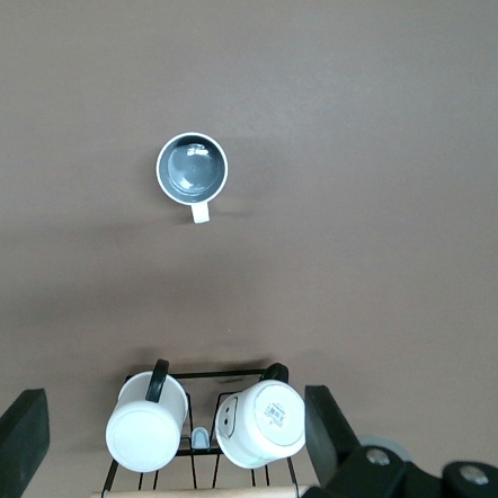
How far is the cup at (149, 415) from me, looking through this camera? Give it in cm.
The depth is 50.0 cm.

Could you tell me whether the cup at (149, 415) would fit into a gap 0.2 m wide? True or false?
True.

